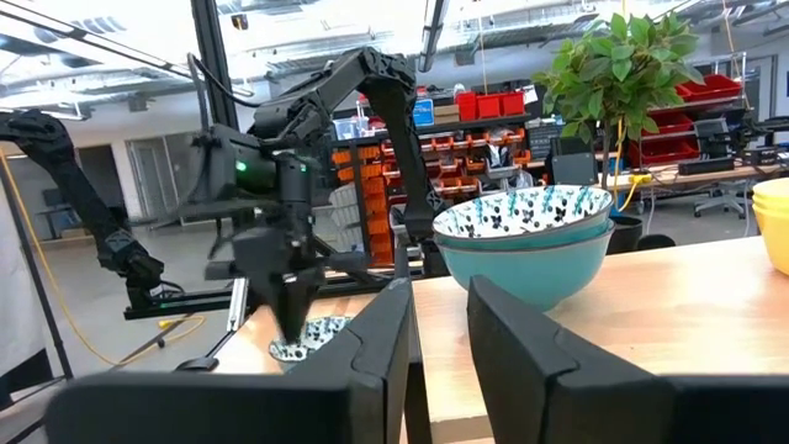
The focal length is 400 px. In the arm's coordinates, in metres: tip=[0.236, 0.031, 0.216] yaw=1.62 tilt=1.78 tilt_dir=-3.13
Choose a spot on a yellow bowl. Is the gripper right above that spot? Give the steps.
Yellow bowl: at (773, 221)
Where the gripper would land: below the picture
Gap right in the picture ≈ 0.243 m
Gap up in the picture ≈ 0.159 m
Picture right, in the arm's axes = (cos(yaw), sin(yaw)) = (cos(1.62), sin(1.62)) = (-0.049, 0.999)
Picture up, in the arm's axes = (-sin(yaw), cos(yaw)) = (-0.999, -0.049)
Move = gap right × picture right + gap up × picture up = 0.243 × (-0.049, 0.999) + 0.159 × (-0.999, -0.049) = (-0.171, 0.235) m
Goal = tip + move = (0.236, 0.031) + (-0.171, 0.235) = (0.065, 0.266) m
Length of the move = √((-0.171)² + 0.235²) = 0.291 m
Lined up (within 0.02 m)? 0.291 ≥ 0.02, so no
